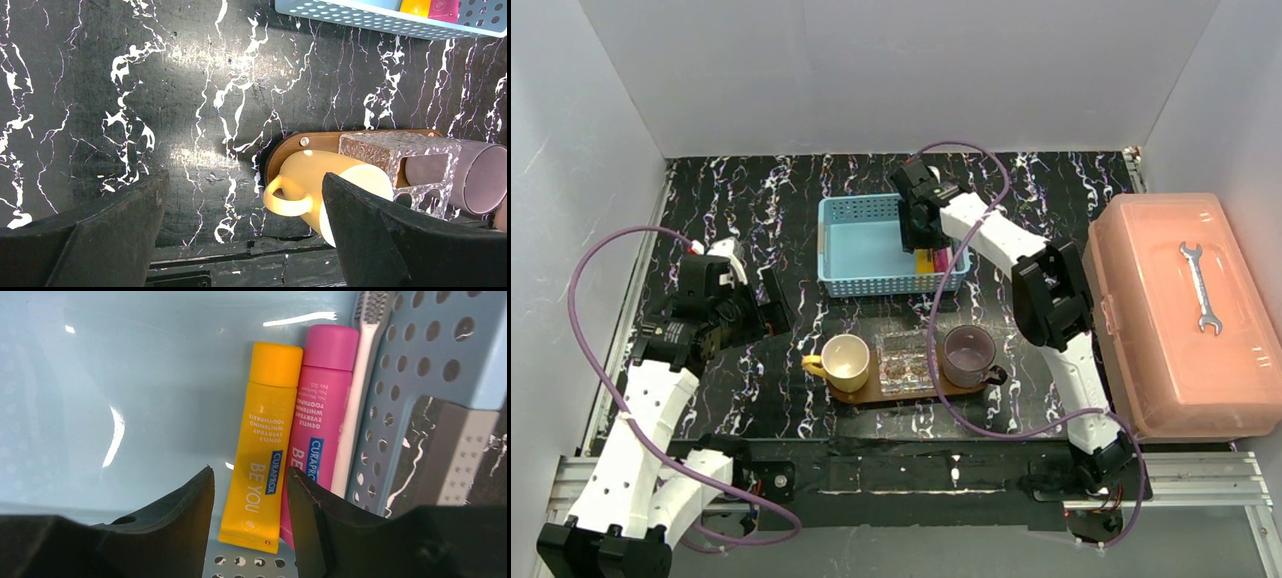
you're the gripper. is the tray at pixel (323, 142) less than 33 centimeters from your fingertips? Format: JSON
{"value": true}
